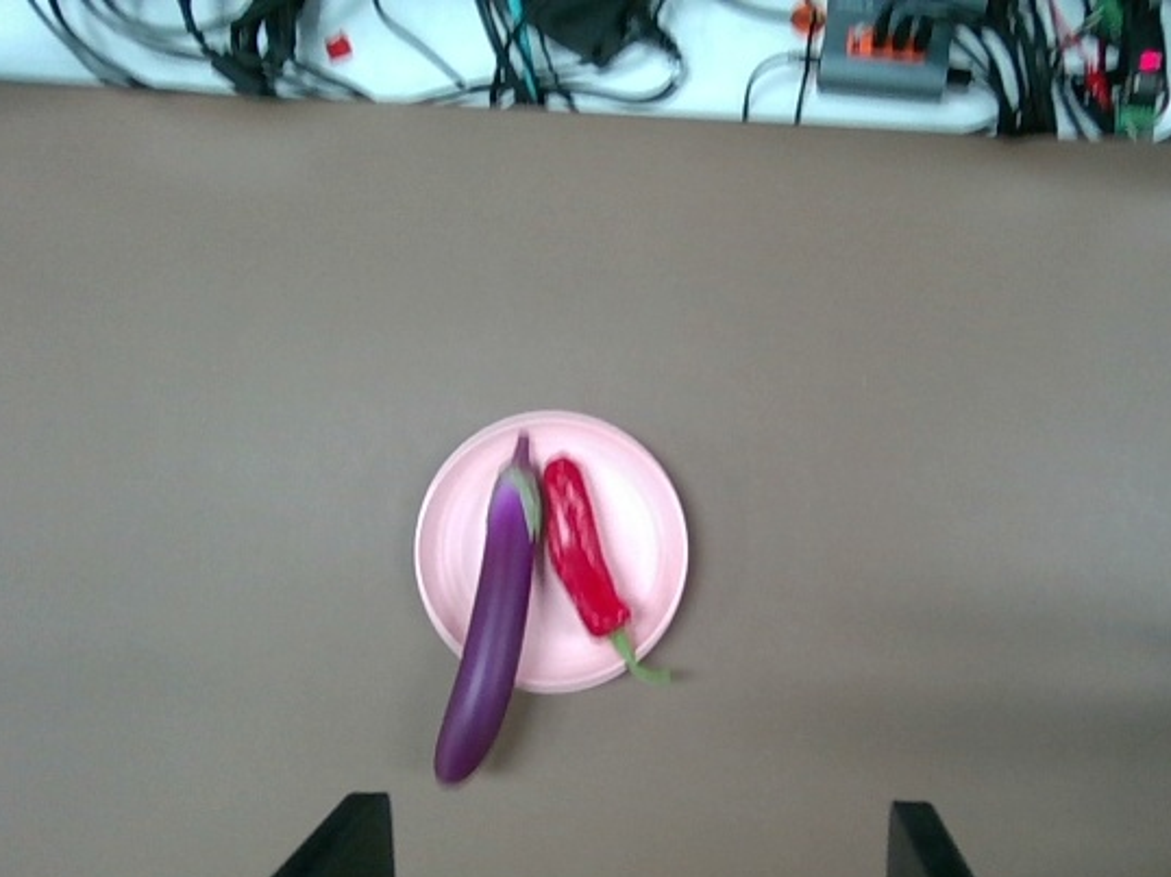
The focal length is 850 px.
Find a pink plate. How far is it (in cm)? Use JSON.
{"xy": [632, 490], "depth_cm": 63.2}
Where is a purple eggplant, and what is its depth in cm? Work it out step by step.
Location: (482, 690)
Endpoints: (461, 779), (530, 462)
Apparent size = sqrt((530 - 461)^2 + (779 - 462)^2) = 324 px
Real size ≈ 22.9 cm
Distance = focal length * real size / apparent size = 850 * 22.9 / 324 = 60.1 cm
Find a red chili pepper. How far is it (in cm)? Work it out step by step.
Location: (573, 538)
Endpoints: (546, 469), (634, 675)
Apparent size = sqrt((634 - 546)^2 + (675 - 469)^2) = 224 px
Real size ≈ 16.3 cm
Distance = focal length * real size / apparent size = 850 * 16.3 / 224 = 61.9 cm
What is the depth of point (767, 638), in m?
0.632
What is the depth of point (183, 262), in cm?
65.3
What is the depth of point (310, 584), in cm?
64.3
